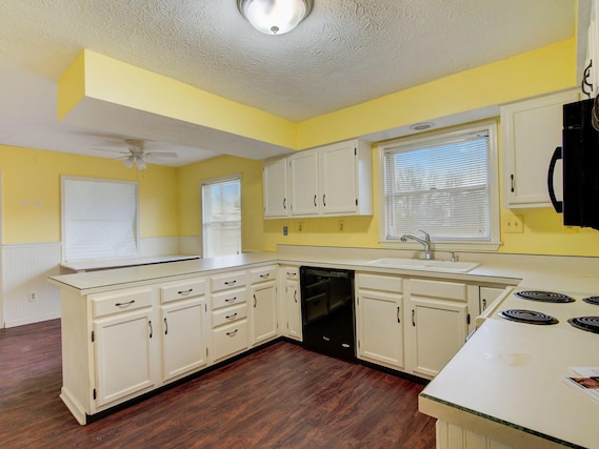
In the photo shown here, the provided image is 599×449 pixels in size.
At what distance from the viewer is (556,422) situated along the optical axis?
0.61 meters

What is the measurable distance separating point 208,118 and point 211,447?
93.5 inches

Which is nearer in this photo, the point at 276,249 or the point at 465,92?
the point at 465,92

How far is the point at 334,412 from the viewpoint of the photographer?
84.2 inches

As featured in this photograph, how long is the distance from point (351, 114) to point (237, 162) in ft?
6.80

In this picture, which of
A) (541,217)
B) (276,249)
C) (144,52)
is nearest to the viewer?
(144,52)

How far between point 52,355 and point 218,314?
191 centimetres

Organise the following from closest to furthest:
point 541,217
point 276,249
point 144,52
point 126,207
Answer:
point 144,52 → point 541,217 → point 276,249 → point 126,207

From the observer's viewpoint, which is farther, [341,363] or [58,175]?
[58,175]

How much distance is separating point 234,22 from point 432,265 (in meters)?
2.35

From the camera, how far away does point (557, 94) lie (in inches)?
85.5

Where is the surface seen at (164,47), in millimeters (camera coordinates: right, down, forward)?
(-868, -1136, 1992)

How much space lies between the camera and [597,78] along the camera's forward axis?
44.3 inches

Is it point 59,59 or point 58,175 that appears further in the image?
point 58,175

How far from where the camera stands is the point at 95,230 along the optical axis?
4.77 metres

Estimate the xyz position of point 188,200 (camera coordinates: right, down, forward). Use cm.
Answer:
(-198, -43, 556)

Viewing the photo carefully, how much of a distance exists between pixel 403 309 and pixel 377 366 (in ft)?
1.94

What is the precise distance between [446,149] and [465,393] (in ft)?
8.73

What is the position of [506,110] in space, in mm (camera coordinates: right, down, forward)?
(1492, -820, 2337)

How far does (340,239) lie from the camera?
3566mm

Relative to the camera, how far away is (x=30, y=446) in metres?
1.82

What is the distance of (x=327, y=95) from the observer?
2856 mm

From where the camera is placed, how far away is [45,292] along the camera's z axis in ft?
13.9
